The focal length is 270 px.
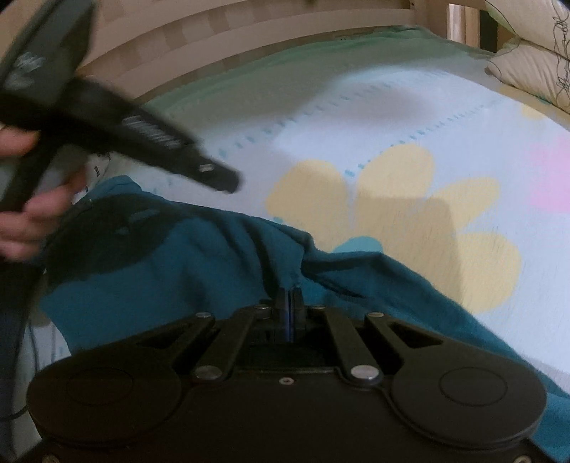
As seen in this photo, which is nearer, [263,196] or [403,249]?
[403,249]

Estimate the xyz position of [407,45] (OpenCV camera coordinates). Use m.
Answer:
(0.347, -0.575, 0.583)

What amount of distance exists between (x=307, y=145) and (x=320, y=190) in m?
0.085

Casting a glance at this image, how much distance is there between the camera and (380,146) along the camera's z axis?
284 millimetres

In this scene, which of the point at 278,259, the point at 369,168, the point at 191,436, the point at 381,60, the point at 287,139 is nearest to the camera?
the point at 191,436

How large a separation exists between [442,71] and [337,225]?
20.19 inches

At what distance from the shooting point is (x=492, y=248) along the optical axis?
182 mm

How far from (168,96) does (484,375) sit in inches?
29.68

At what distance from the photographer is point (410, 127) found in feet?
0.992

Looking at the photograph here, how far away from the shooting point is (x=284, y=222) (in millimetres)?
234

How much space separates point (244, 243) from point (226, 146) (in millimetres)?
218

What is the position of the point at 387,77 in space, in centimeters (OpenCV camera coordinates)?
(18.7, -31.4, 42.7)

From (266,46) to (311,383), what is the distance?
0.788 m

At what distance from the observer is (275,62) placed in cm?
59.2

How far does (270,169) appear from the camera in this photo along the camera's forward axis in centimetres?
29.0

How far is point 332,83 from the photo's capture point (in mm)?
434

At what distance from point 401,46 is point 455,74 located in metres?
0.255

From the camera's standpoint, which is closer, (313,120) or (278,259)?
(278,259)

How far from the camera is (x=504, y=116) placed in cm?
29.8

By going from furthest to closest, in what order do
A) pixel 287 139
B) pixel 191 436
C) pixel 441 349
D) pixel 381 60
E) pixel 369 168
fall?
pixel 381 60, pixel 287 139, pixel 369 168, pixel 441 349, pixel 191 436

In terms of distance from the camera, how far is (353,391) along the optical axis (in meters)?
0.052

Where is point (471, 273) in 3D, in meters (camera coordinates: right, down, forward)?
(0.143, 0.027, 0.175)
